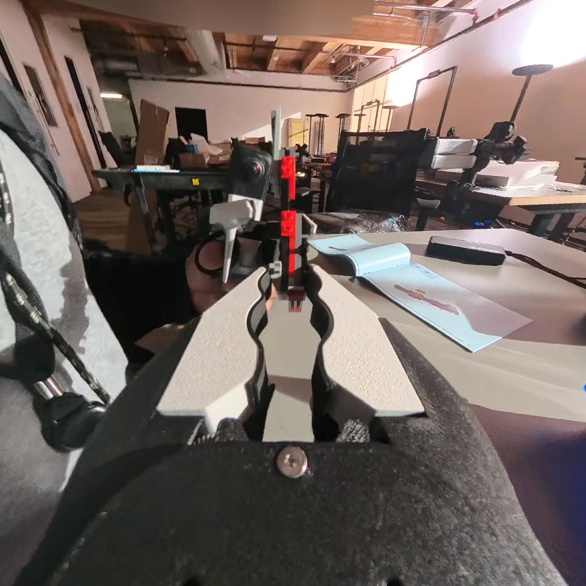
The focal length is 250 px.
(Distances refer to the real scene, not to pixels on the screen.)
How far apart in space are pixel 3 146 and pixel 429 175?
1929 millimetres

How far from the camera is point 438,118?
3.939 meters

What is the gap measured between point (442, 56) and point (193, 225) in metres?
5.502

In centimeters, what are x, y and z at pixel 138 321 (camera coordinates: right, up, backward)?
(-19.8, -3.7, -31.6)

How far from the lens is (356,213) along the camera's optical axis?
1197mm

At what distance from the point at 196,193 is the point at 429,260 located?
3890 millimetres

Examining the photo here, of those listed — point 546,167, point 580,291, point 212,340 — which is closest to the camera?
point 212,340

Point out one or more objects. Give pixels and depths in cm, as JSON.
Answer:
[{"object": "open instruction booklet", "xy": [428, 294], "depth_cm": 35.7}, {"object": "tabletop", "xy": [475, 374], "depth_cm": 23.5}, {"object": "model", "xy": [290, 241], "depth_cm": 13.6}]

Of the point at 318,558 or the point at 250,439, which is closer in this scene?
the point at 318,558

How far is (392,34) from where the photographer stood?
4.638 m

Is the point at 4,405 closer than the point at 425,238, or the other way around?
the point at 4,405

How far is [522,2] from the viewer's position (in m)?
3.248

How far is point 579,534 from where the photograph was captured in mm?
139

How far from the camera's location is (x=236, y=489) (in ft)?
0.152

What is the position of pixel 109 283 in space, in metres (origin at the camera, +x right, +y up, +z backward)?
(-0.228, 0.012, -0.305)

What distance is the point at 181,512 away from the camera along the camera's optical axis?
43 millimetres

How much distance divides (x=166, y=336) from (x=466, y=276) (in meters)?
0.467

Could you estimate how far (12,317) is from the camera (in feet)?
0.468
